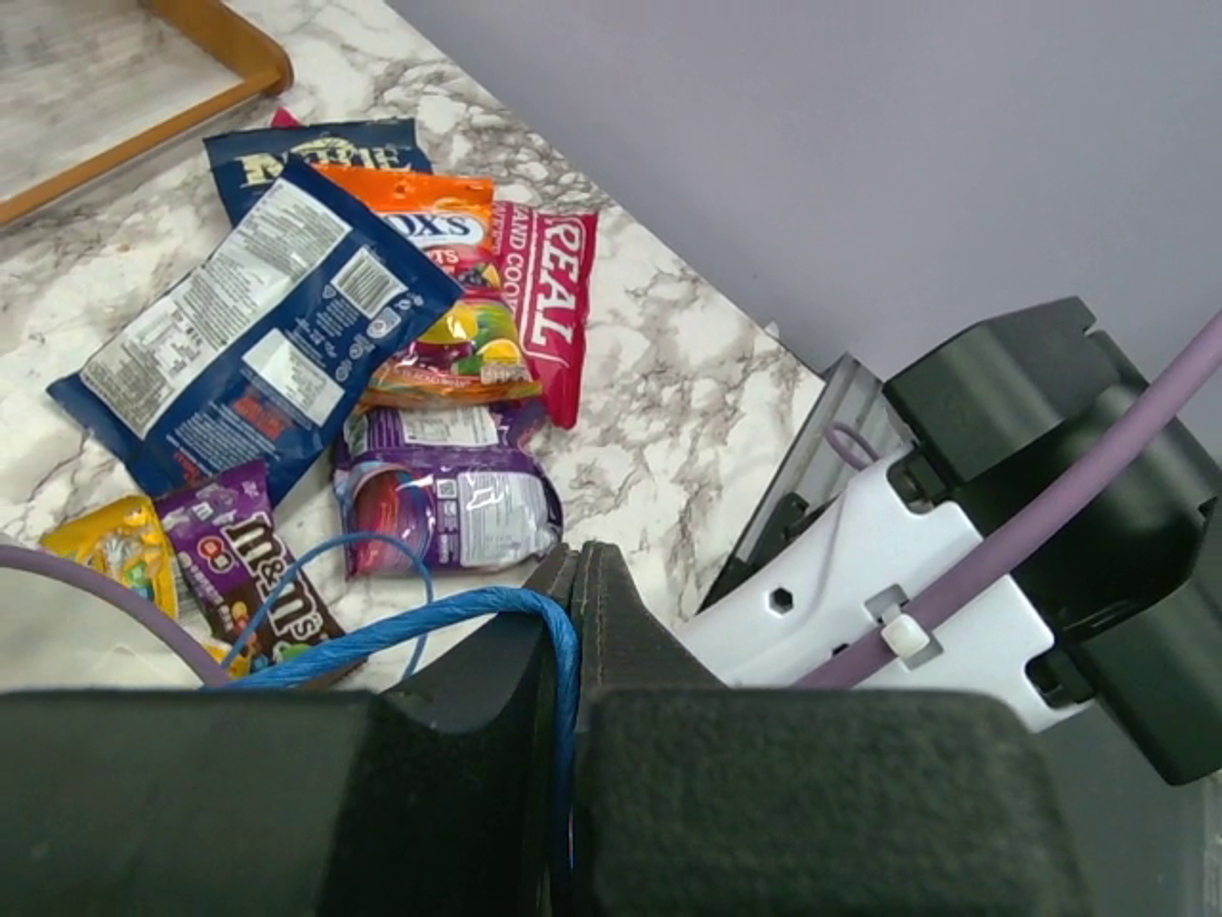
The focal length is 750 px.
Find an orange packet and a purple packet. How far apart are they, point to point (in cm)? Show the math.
Orange packet: at (464, 362), depth ~ 46.5 cm
Purple packet: at (447, 482), depth ~ 44.9 cm
Difference across the image ~ 7.5 cm
Depth difference = 46.5 - 44.9 = 1.6 cm
Distance = sqrt(difference across the image**2 + depth difference**2) = sqrt(7.5**2 + 1.6**2) = 7.7 cm
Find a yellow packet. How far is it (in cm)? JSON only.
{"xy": [121, 539], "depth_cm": 35.5}
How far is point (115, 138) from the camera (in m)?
0.502
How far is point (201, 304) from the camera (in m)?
0.409
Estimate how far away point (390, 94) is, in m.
0.646
